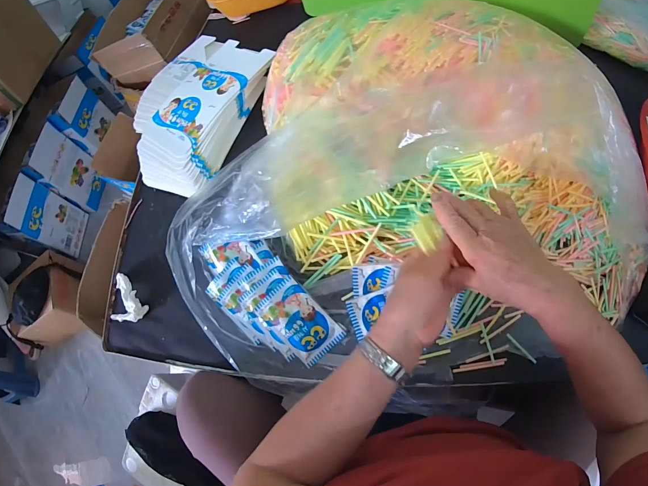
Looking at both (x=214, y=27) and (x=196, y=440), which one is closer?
(x=196, y=440)

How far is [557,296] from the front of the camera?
259 millimetres

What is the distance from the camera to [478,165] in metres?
0.45

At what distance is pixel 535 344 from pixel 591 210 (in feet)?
0.68

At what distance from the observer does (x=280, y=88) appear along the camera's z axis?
474 mm

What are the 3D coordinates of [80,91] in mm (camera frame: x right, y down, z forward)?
(-1083, -655, 1150)

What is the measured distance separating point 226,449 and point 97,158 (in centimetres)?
96.9

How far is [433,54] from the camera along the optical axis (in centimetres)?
41.2

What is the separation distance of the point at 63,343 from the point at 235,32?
1.35 metres

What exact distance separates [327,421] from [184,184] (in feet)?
1.41

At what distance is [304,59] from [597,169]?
0.44 m

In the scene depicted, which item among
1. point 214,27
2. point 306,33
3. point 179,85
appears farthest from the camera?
point 214,27

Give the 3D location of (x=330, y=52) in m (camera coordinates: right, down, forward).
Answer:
(0.004, -0.268, 0.441)

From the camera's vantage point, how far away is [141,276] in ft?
1.68

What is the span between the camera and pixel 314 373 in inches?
16.76

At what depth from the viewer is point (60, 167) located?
1152 millimetres

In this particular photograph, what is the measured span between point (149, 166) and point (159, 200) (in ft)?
0.22

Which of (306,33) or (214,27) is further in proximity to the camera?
(214,27)

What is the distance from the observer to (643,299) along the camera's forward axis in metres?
0.34

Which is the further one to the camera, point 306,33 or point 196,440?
point 306,33

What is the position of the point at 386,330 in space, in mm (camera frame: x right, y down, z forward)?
(58, 82, 317)

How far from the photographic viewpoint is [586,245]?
1.253ft

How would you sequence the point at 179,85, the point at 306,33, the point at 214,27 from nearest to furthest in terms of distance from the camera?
1. the point at 306,33
2. the point at 179,85
3. the point at 214,27
